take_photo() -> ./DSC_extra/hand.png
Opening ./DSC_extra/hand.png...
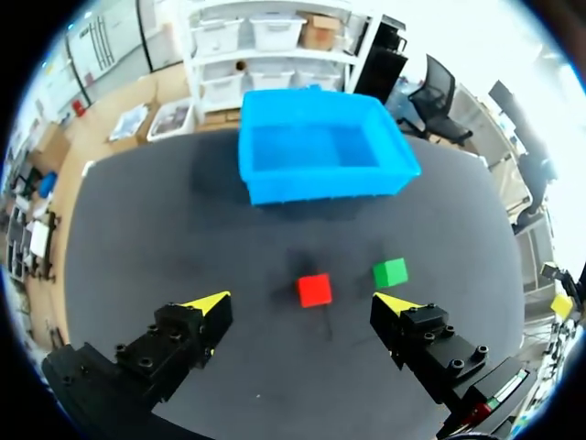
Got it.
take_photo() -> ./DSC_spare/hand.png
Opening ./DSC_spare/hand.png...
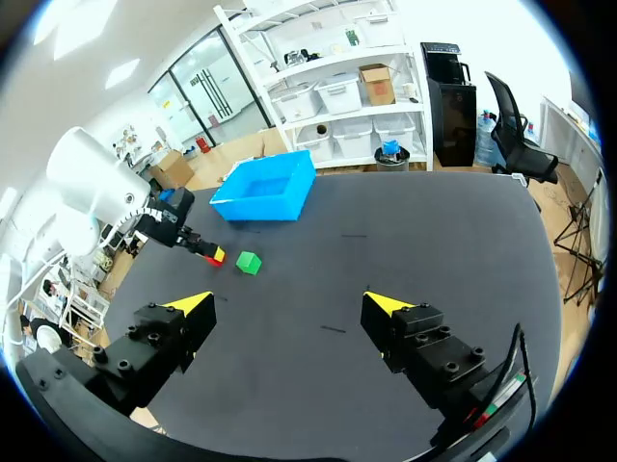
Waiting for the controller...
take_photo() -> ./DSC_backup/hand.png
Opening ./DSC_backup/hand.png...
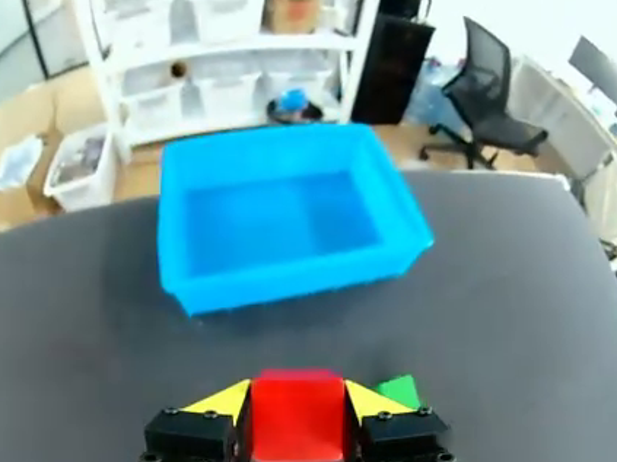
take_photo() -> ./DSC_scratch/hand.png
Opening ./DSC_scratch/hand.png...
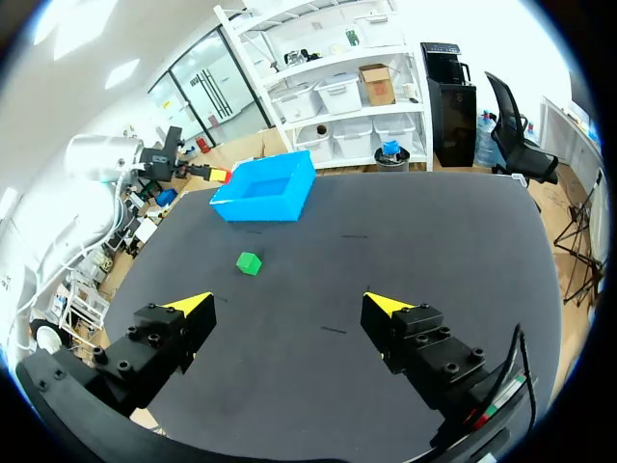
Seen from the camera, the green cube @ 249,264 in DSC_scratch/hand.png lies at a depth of 35.1cm.
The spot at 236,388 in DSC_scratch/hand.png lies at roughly 22.3cm from the camera.
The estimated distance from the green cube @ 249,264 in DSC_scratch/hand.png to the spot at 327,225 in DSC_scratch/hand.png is 16.0cm.
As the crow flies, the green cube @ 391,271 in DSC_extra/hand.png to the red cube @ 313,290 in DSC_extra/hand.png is 9.7cm.
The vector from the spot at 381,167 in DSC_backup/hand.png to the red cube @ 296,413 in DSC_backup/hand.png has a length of 27.1cm.
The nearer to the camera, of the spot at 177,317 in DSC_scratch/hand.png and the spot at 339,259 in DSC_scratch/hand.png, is the spot at 177,317 in DSC_scratch/hand.png.
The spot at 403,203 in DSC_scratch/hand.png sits 34.3cm from the camera.
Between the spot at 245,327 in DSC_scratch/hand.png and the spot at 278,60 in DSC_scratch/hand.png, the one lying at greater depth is the spot at 278,60 in DSC_scratch/hand.png.
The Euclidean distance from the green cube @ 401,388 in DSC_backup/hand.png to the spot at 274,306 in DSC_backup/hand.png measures 13.6cm.
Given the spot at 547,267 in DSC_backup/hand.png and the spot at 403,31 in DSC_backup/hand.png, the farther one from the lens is the spot at 403,31 in DSC_backup/hand.png.
